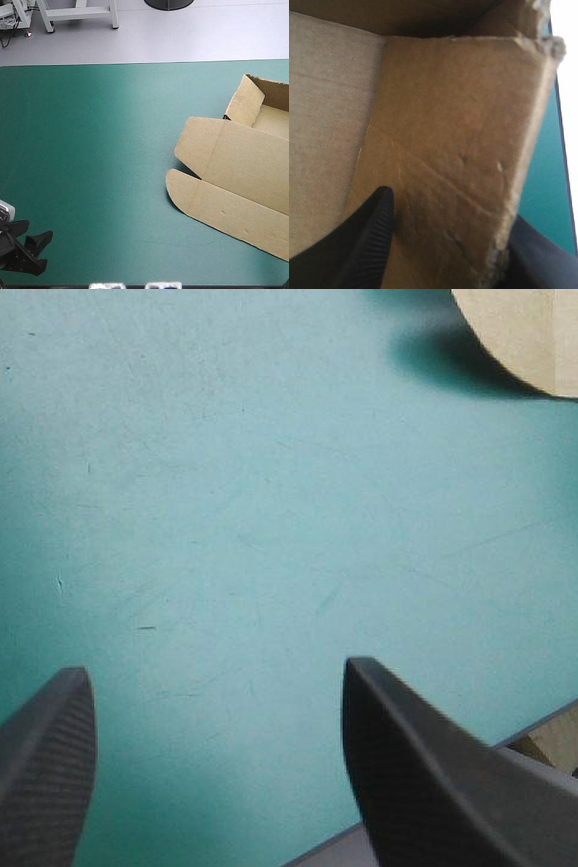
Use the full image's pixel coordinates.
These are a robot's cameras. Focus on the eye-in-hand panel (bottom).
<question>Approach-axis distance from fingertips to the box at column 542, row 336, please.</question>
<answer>Approx. 0.276 metres.</answer>
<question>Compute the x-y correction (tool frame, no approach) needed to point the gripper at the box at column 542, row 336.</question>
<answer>Move 0.197 metres to the right and 0.063 metres up.</answer>
